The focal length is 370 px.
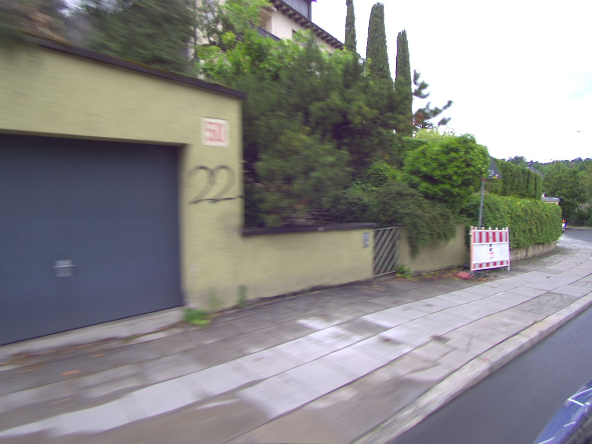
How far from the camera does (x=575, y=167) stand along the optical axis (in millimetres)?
52822

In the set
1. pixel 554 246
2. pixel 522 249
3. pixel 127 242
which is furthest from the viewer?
pixel 554 246

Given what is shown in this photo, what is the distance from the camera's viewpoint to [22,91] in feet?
11.3

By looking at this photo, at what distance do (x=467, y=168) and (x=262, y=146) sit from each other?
15.6 feet

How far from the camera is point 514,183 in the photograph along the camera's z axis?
544 inches

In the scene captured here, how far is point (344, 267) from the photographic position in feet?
21.9

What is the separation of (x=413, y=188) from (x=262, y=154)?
4671 mm

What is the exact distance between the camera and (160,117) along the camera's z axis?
14.3ft

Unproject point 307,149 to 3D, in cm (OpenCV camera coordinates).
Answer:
(14, -89, 469)

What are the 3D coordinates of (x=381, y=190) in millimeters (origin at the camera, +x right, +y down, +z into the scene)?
(1974, -694, 8551)

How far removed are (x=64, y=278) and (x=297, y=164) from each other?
302cm

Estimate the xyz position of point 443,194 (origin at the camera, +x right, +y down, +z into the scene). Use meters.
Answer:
(3.33, -0.60, 8.40)

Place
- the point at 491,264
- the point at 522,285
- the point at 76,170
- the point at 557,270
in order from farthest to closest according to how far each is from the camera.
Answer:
the point at 557,270 → the point at 491,264 → the point at 522,285 → the point at 76,170

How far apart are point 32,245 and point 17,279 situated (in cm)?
35

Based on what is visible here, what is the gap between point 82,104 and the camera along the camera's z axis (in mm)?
3799

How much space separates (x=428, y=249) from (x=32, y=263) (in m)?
7.52

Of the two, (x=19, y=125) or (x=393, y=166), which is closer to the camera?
(x=19, y=125)

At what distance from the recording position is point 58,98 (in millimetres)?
3663

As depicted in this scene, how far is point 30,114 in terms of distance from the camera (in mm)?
3489

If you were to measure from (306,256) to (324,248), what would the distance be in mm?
425

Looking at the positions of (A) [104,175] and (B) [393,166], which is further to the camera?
(B) [393,166]

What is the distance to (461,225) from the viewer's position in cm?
952

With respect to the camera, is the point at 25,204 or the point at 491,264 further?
the point at 491,264
